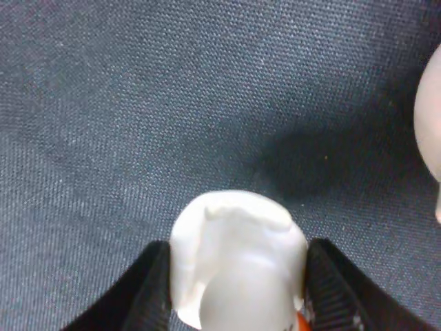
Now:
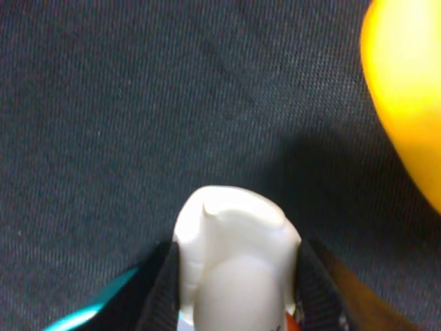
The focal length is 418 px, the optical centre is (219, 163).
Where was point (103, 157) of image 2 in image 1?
out of view
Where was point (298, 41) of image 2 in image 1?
out of view
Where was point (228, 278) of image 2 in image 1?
moved
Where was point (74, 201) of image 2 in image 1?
out of view
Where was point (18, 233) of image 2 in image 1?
out of view
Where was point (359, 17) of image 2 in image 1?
out of view
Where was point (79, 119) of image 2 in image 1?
out of view
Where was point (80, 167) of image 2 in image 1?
out of view
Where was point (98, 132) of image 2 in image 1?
out of view
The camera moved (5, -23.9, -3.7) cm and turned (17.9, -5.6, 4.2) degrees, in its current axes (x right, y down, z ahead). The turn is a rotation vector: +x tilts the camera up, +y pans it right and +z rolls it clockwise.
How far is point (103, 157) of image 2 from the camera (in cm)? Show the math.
In image 1: out of view, so can't triangulate
Depth ≈ 19.6 cm
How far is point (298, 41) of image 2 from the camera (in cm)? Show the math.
In image 1: out of view, so can't triangulate
Depth ≈ 18.6 cm
